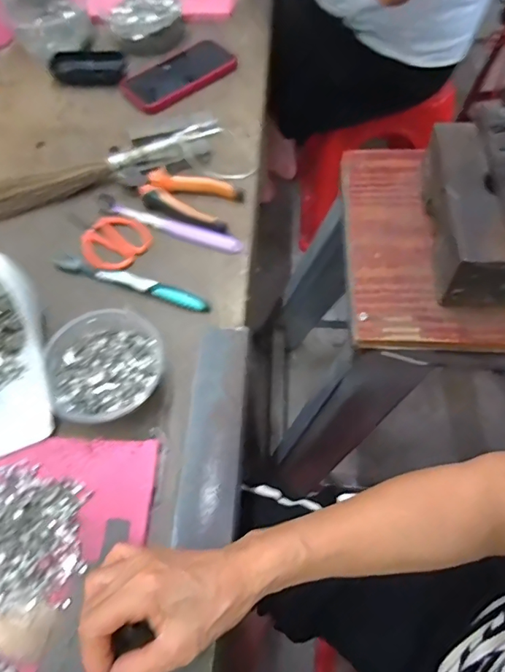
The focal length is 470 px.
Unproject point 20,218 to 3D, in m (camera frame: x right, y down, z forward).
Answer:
(-0.281, -0.142, 0.570)

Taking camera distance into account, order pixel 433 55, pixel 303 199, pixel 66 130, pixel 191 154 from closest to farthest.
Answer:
pixel 191 154
pixel 66 130
pixel 433 55
pixel 303 199

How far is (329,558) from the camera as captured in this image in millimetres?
343

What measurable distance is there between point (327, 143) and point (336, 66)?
194mm

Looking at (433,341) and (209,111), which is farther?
(209,111)

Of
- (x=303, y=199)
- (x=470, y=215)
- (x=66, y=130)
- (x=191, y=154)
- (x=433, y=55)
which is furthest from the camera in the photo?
(x=303, y=199)

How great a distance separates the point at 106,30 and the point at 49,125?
18.0 cm

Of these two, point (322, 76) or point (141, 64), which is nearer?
point (141, 64)

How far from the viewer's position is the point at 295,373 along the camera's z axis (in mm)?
1249

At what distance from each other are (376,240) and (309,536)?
36.9cm

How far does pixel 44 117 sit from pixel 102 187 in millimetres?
187

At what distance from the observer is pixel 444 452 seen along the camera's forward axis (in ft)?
3.550

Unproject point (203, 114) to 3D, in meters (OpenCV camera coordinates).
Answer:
(-0.065, -0.294, 0.624)

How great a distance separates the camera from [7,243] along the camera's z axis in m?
0.559

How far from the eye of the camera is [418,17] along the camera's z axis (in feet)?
2.744

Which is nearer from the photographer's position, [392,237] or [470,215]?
[470,215]

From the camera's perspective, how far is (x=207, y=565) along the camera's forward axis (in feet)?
1.068

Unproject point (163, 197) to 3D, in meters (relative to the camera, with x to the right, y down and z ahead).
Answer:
(-0.103, -0.160, 0.546)

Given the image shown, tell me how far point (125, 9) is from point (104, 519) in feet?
2.363

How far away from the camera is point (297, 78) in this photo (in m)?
1.095

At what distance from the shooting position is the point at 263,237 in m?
1.351

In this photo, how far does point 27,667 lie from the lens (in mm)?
345

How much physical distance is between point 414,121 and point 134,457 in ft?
3.398
